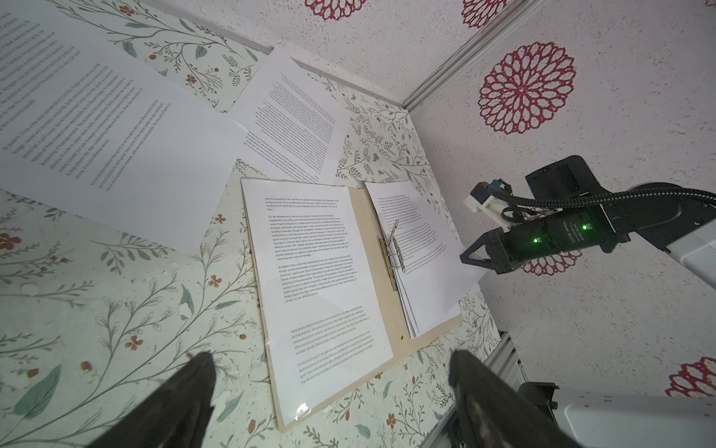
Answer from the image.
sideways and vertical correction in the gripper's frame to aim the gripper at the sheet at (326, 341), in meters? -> Left 0.012 meters; down 0.215 meters
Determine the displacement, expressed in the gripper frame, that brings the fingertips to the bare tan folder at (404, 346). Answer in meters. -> Right 0.123 meters; down 0.298 meters; forward 0.243 meters
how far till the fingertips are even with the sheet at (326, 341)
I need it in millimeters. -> Around 187 millimeters
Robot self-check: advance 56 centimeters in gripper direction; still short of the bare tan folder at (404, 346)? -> No
